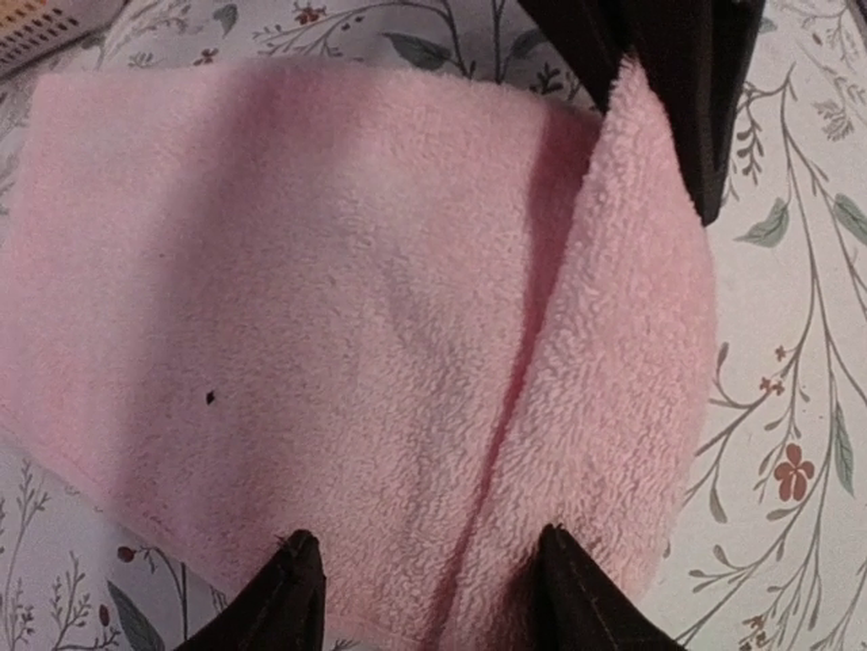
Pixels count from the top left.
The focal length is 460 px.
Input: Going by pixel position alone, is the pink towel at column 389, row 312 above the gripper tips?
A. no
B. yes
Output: B. yes
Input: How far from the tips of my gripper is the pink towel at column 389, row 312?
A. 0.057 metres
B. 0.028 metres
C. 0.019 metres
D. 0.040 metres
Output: A. 0.057 metres
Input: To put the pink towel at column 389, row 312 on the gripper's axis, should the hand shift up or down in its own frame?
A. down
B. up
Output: B. up
